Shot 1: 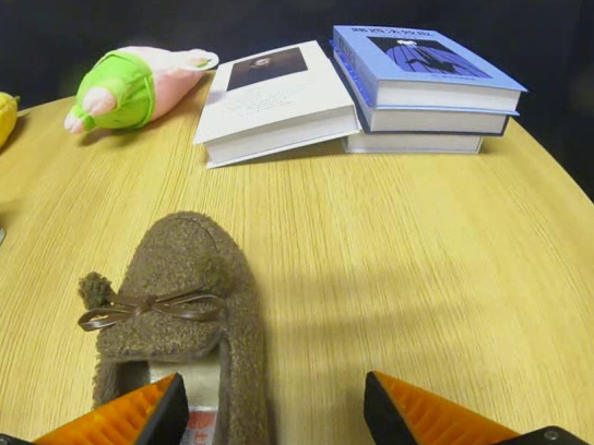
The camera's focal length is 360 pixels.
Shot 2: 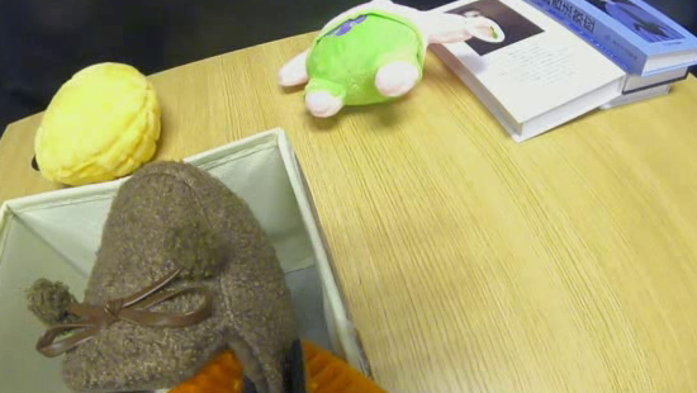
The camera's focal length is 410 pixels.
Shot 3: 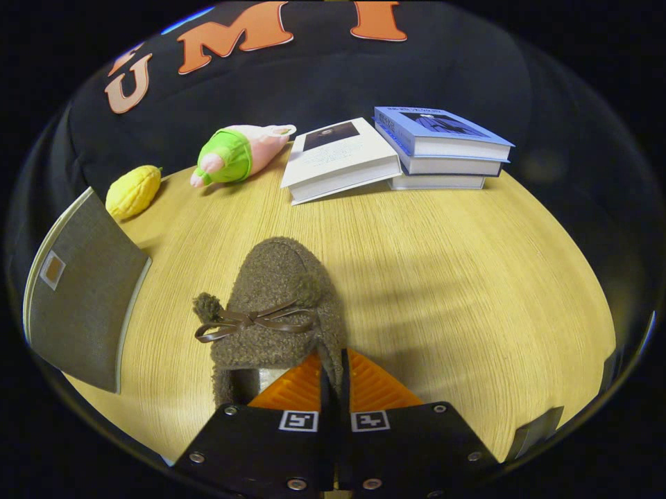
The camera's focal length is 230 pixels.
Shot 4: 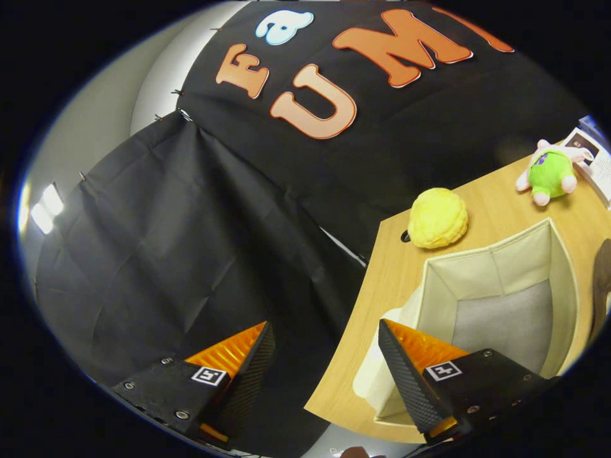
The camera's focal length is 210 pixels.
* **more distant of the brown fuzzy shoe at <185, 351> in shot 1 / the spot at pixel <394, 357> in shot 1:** the spot at pixel <394, 357> in shot 1
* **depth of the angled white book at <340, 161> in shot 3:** 29.9 centimeters
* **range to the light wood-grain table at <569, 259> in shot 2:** 33.2 centimeters
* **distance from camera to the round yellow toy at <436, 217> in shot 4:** 39.6 centimeters
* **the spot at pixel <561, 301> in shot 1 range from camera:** 22.9 centimeters
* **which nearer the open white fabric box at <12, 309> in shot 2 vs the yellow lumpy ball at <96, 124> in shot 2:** the open white fabric box
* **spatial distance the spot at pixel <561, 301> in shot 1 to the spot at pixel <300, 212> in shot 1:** 24.5 centimeters
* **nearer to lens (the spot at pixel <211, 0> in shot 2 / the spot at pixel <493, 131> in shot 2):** the spot at pixel <493, 131> in shot 2
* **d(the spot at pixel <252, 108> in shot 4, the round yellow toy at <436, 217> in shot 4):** 83.6 centimeters
